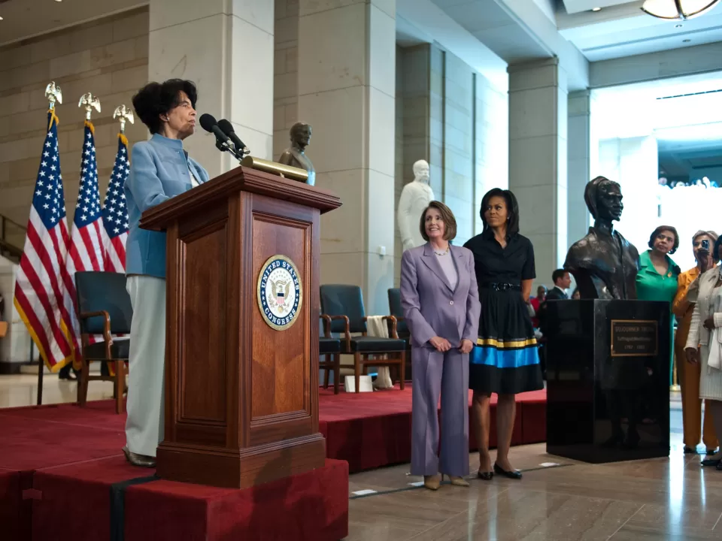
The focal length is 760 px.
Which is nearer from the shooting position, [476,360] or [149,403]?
[149,403]

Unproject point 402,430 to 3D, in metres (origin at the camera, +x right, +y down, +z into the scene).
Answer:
(0.25, 0.95, 4.56)

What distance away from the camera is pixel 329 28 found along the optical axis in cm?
855

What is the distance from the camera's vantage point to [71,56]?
1191 cm

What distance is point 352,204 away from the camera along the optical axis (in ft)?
27.6

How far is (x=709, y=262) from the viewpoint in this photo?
16.7 ft

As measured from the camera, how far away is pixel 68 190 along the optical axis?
11703 millimetres

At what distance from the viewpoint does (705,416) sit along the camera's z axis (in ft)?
16.3

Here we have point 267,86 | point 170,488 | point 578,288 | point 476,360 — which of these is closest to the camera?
point 170,488

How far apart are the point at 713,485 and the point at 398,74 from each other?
10.3 meters

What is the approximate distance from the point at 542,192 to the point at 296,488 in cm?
1062

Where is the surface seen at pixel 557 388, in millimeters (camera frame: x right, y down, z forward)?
(1224, 737, 4754)

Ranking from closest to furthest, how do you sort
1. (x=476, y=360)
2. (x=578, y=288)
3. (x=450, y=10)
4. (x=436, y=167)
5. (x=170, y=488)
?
1. (x=170, y=488)
2. (x=476, y=360)
3. (x=578, y=288)
4. (x=450, y=10)
5. (x=436, y=167)

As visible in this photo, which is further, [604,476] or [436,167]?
[436,167]

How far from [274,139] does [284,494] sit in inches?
321

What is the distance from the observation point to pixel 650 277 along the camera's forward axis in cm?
538

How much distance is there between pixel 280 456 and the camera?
2420 mm

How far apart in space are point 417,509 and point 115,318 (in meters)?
2.80

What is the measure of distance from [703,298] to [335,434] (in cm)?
241

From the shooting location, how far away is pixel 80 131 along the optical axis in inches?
460

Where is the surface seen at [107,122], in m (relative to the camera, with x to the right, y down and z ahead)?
(-3.80, -2.22, 11.44)

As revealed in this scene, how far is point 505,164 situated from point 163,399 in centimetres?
1435
